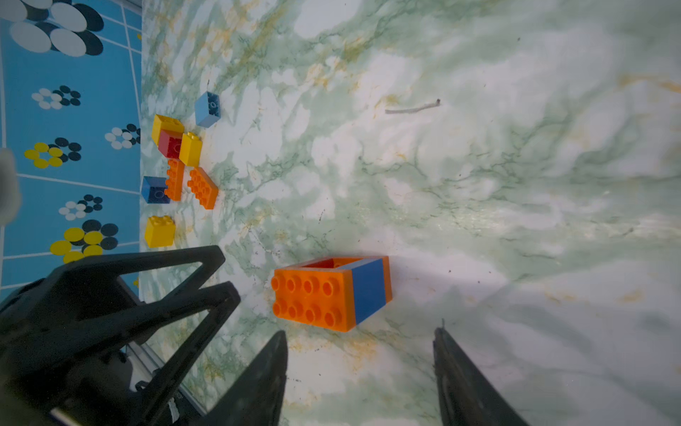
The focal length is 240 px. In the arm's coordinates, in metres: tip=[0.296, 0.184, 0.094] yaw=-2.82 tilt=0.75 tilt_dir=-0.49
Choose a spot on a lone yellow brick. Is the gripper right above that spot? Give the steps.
Lone yellow brick: pixel (160, 231)
Where the gripper would land: (427, 294)
Offset right in the picture ≈ -0.426 m
Offset up in the picture ≈ 0.032 m
Picture right, in the arm's axes = (cos(yaw), sin(yaw)) = (cos(-2.82), sin(-2.82)) = (-0.949, -0.316)
Picture up, in the arm's axes = (-sin(yaw), cos(yaw)) = (0.316, -0.949)
Move = offset right × picture right + offset up × picture up = -0.426 × (-0.949, -0.316) + 0.032 × (0.316, -0.949) = (0.414, 0.104) m
Target = tip + move = (0.296, 0.184) + (0.414, 0.104) = (0.710, 0.288) m
Distance to move = √(0.414² + 0.104²) = 0.427 m
Lined up (within 0.02 m)? 0.427 ≥ 0.02, so no
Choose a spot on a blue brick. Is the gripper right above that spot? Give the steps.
Blue brick: pixel (369, 291)
Where the gripper would land: (427, 294)
Offset right in the picture ≈ -0.029 m
Offset up in the picture ≈ 0.004 m
Picture right, in the arm's axes = (cos(yaw), sin(yaw)) = (cos(-2.82), sin(-2.82)) = (-0.949, -0.316)
Picture up, in the arm's axes = (-sin(yaw), cos(yaw)) = (0.316, -0.949)
Move = offset right × picture right + offset up × picture up = -0.029 × (-0.949, -0.316) + 0.004 × (0.316, -0.949) = (0.029, 0.005) m
Target = tip + move = (0.296, 0.184) + (0.029, 0.005) = (0.325, 0.189) m
Distance to move = √(0.029² + 0.005²) = 0.029 m
Lined up (within 0.02 m)? 0.029 ≥ 0.02, so no
